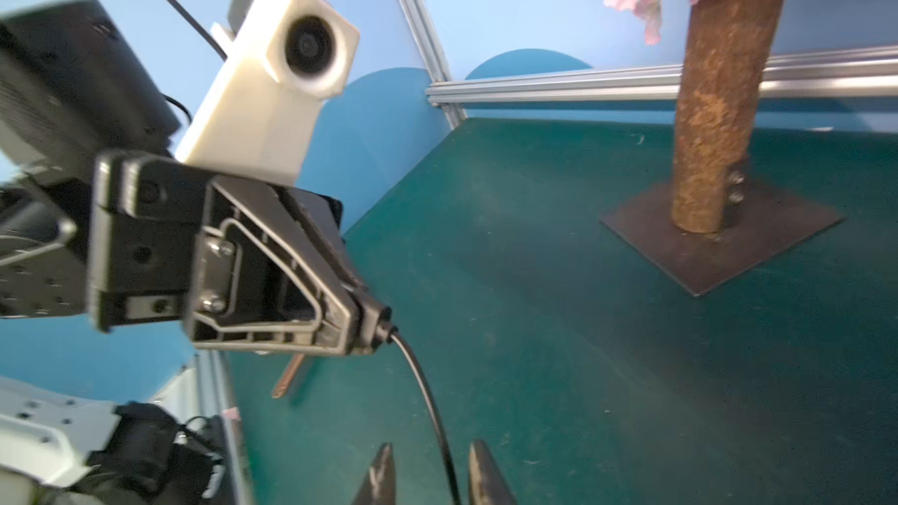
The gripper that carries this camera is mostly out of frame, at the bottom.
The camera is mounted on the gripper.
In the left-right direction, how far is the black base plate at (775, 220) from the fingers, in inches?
For the black base plate at (775, 220): 13.5 inches to the right.
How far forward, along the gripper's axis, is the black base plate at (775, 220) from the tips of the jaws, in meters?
The black base plate at (775, 220) is 0.255 meters ahead.
